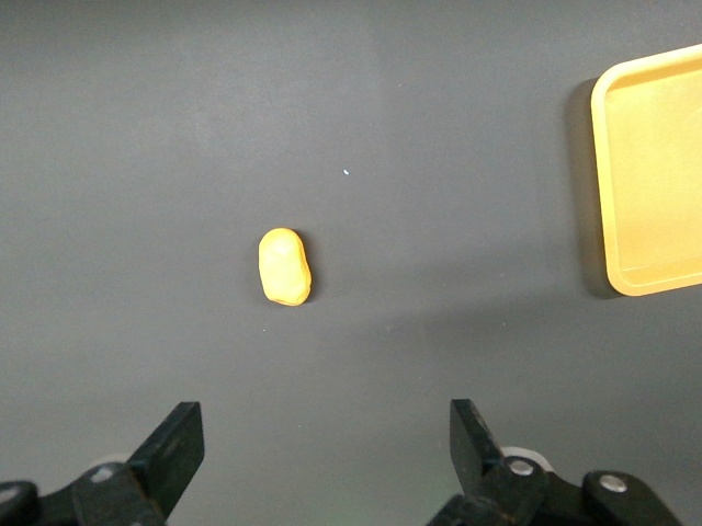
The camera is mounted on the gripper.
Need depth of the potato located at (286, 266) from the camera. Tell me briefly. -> Close to 0.482 m.
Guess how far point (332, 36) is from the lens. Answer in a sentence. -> The camera is 0.474 m from point (332, 36).
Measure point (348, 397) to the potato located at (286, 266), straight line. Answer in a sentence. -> The distance is about 0.205 m.
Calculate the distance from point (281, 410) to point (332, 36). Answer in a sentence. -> My estimate is 0.468 m.
